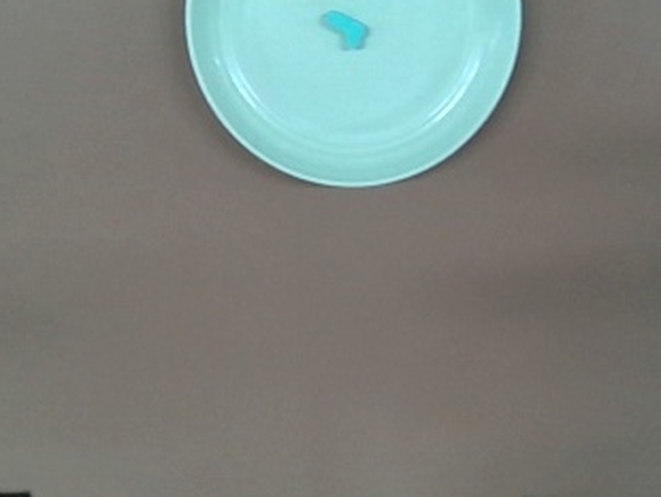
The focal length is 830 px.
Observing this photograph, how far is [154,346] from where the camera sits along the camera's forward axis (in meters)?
0.585

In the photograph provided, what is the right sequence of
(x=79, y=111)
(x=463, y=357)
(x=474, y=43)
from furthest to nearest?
1. (x=463, y=357)
2. (x=79, y=111)
3. (x=474, y=43)

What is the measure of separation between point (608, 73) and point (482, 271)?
152 millimetres

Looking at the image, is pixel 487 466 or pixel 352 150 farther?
pixel 487 466

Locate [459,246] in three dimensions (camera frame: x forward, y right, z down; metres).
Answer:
(0.552, 0.086, -0.002)

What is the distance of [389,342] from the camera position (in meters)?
0.577

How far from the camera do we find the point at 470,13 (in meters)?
0.496

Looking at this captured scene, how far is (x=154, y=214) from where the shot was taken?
0.553 meters

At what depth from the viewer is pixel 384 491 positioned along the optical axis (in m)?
0.615

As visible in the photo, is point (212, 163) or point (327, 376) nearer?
point (212, 163)

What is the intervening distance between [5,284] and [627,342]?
432mm

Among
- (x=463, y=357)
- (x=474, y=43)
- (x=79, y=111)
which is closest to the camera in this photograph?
(x=474, y=43)

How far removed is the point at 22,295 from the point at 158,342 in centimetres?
9.9

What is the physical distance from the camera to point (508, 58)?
488 mm

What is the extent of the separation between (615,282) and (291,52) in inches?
10.44

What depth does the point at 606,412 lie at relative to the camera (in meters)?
0.588

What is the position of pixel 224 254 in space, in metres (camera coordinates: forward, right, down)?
(0.561, -0.071, 0.004)

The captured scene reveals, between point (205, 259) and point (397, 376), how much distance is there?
157 mm

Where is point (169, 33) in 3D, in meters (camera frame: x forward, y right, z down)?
(0.514, -0.101, -0.135)

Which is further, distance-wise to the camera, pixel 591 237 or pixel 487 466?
pixel 487 466

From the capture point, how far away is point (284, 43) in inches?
20.03

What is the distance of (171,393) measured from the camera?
59.6 cm

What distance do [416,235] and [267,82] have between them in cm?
14.1
